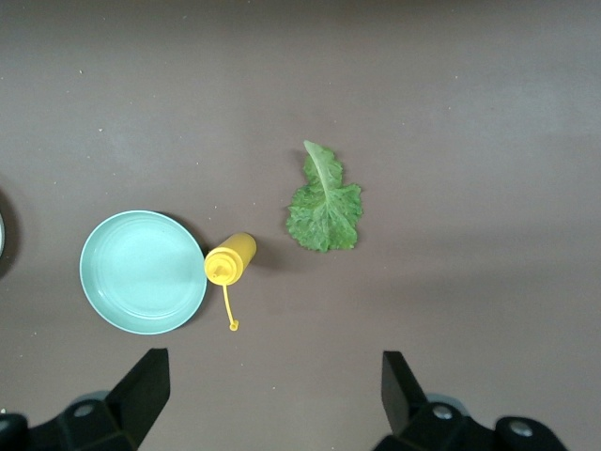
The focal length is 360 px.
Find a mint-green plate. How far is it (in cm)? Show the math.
Location: (143, 277)
Endpoints: (143, 210), (143, 334)
Size in the image = 334 - 210 = 124 px
Real size: about 19.7 cm
Distance = focal length * real size / size in the image = 360 * 19.7 / 124 = 57.2 cm
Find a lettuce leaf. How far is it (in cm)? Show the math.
Location: (326, 210)
Endpoints: (317, 250), (336, 160)
Size in the image = sqrt((336 - 317)^2 + (250 - 160)^2) = 92 px
Real size: about 14.1 cm
Distance = focal length * real size / size in the image = 360 * 14.1 / 92 = 55.2 cm
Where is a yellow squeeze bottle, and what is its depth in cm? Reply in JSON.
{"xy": [226, 262], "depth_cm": 42.5}
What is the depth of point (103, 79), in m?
0.543
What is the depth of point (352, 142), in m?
0.554
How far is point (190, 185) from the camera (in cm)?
56.5
